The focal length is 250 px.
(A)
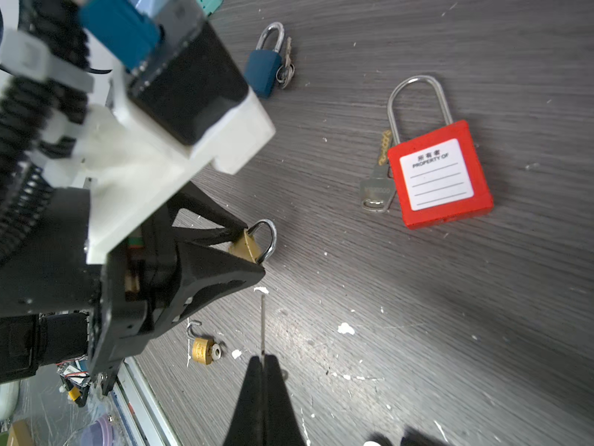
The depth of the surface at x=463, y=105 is sixteen centimetres.
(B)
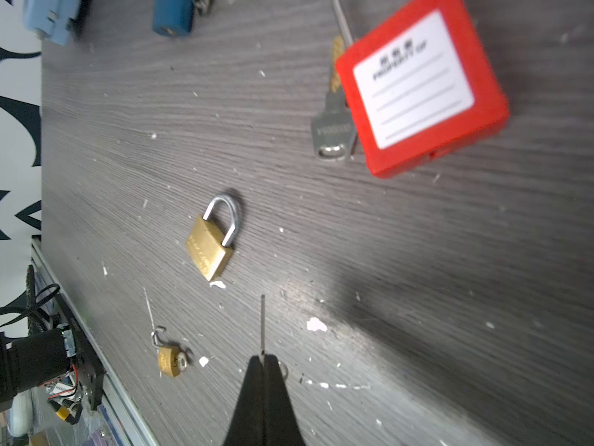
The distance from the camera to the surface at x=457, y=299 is ten centimetres.
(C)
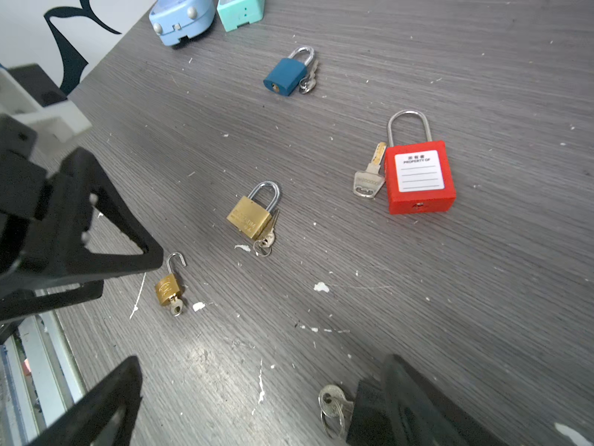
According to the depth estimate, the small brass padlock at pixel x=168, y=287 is twenty-one centimetres from the camera.
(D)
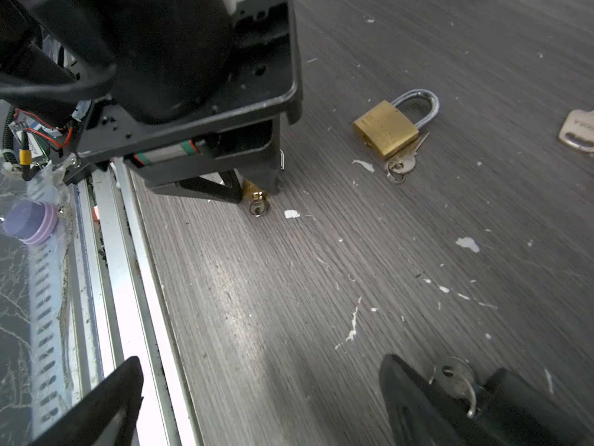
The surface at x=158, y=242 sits twenty centimetres from the camera.
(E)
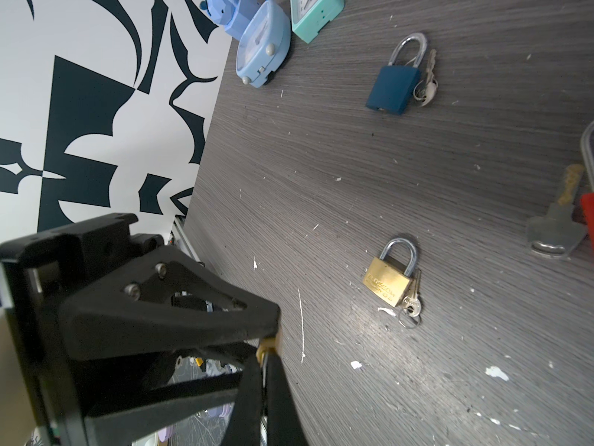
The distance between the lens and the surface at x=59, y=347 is eight centimetres.
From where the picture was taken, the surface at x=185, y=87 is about fifty-six centimetres away.
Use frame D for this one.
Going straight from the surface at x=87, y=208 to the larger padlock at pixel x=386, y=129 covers twenty-eight centimetres.
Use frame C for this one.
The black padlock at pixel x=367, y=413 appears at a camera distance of fifteen centimetres.
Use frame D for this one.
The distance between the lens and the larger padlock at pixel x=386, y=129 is eighteen centimetres.
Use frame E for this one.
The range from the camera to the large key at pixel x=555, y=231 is seventeen centimetres.
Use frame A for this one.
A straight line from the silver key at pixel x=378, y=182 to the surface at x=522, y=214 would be seven centimetres long.
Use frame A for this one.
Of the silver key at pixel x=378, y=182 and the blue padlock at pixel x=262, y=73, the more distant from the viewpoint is the blue padlock.
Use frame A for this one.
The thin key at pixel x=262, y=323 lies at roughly twenty centimetres from the camera.
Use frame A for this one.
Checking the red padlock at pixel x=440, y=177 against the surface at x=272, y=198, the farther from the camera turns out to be the surface at x=272, y=198.
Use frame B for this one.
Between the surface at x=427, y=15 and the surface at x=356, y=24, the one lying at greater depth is the surface at x=356, y=24.
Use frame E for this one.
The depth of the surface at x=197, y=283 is twelve centimetres.
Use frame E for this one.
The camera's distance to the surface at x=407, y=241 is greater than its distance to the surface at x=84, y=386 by thirteen centimetres.
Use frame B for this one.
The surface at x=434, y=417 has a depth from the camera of ten centimetres.
